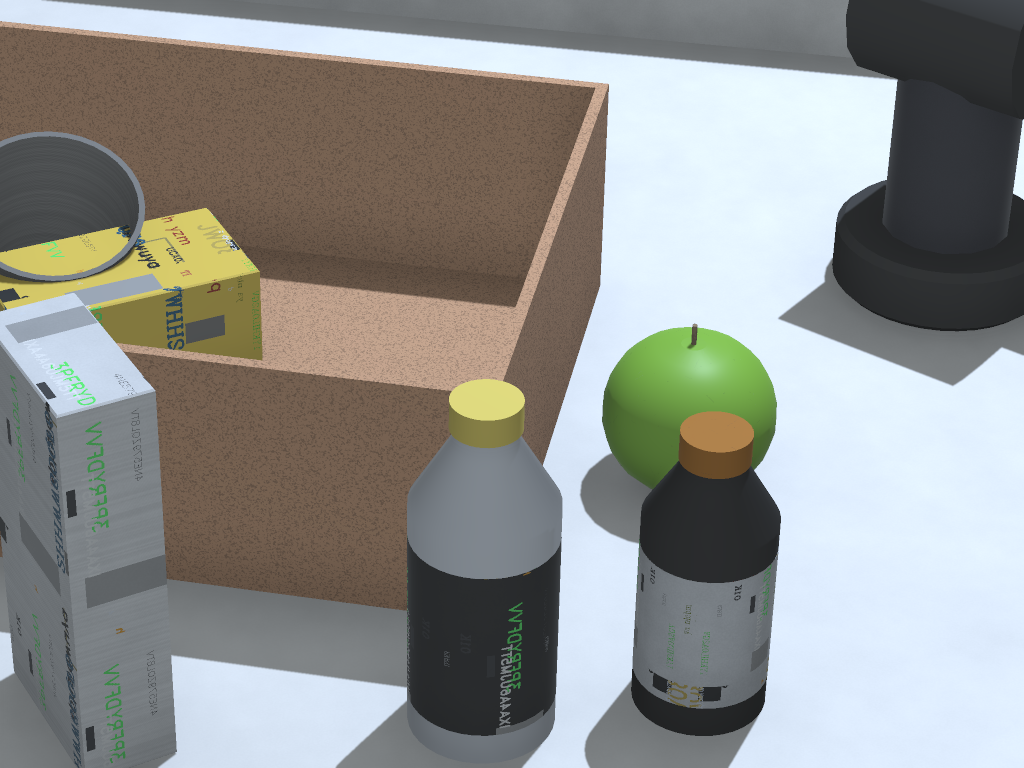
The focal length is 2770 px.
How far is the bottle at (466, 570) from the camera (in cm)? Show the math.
Real span ≈ 6.2 cm
Edge pixels: (407, 570), (560, 570)
Span in the image = 560 − 407 = 153 px
Depth = focal length × real span ÷ span in the image = 2770 × 6.2 ÷ 153 = 112.2 cm
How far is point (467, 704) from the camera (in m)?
1.138
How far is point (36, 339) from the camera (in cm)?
108.6
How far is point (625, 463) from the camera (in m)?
1.299
